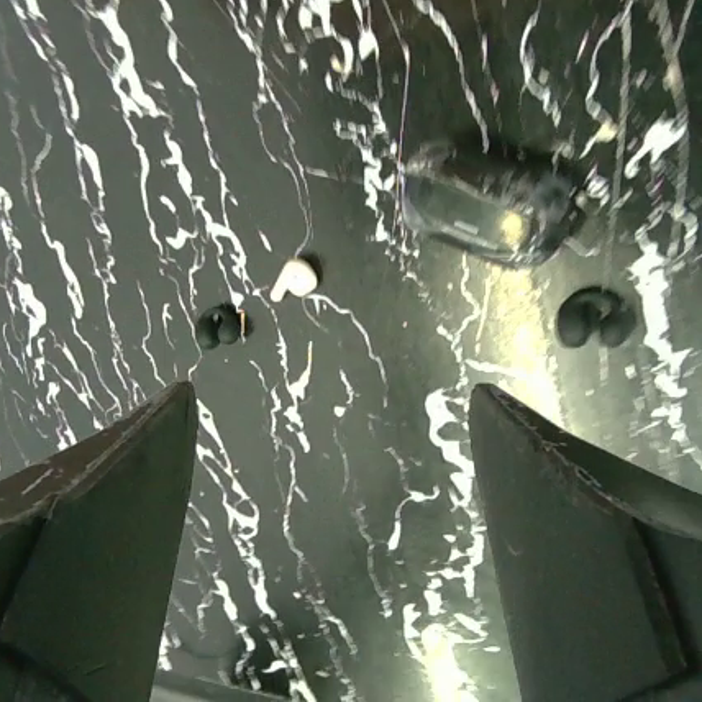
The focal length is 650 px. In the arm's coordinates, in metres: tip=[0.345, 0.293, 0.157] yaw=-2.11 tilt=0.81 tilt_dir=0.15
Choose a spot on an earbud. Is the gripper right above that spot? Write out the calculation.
Earbud: pixel (594, 309)
Where the gripper would land: (529, 280)
Gap right in the picture: about 0.026 m
Gap up in the picture: about -0.008 m
Picture right, in the arm's axes = (cos(yaw), sin(yaw)) = (cos(-2.11), sin(-2.11)) = (-0.513, -0.858)
Picture up, in the arm's axes = (-sin(yaw), cos(yaw)) = (0.858, -0.513)
Move = gap right * picture right + gap up * picture up = 0.026 * (-0.513, -0.858) + (-0.008) * (0.858, -0.513) = (-0.020, -0.018) m
Target = tip + move = (0.345, 0.293) + (-0.020, -0.018) = (0.325, 0.275) m
Distance to move = sqrt((-0.020)^2 + (-0.018)^2) = 0.027 m
Lined up (within 0.02 m)? 0.027 >= 0.02, so no
